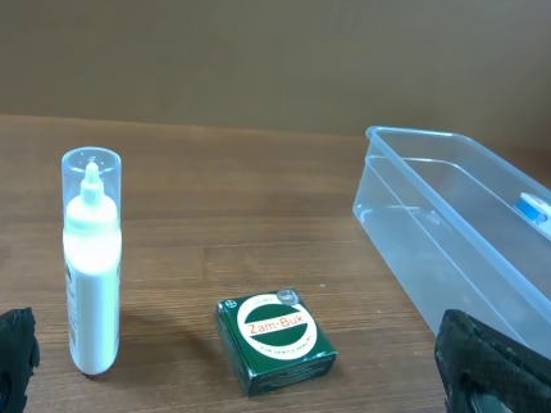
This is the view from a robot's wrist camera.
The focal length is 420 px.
Q: If you push the white calamine lotion bottle located at (91,163) sideways from its right side, as seen from the camera, does it move away from the gripper or toward the gripper?
A: away from the gripper
Q: Which half of the photo could be discarded by mistake without losing the white calamine lotion bottle located at (91,163), left or right?
A: right
